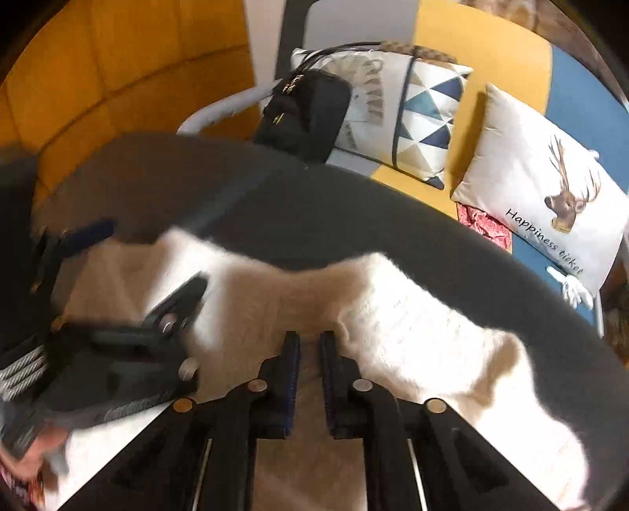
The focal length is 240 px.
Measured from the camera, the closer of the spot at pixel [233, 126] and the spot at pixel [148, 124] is the spot at pixel [148, 124].
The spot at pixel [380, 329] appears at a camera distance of 0.112 meters.
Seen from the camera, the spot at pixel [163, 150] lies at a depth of 0.305 meters.
